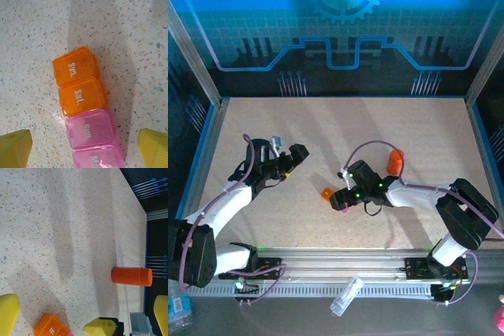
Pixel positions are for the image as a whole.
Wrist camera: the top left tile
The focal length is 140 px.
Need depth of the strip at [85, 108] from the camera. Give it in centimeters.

11.7

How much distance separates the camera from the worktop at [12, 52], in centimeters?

19.1

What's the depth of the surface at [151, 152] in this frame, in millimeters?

77

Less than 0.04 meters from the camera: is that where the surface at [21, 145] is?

Nope.

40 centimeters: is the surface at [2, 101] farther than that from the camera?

Nope.

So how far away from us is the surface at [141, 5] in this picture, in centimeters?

12.9

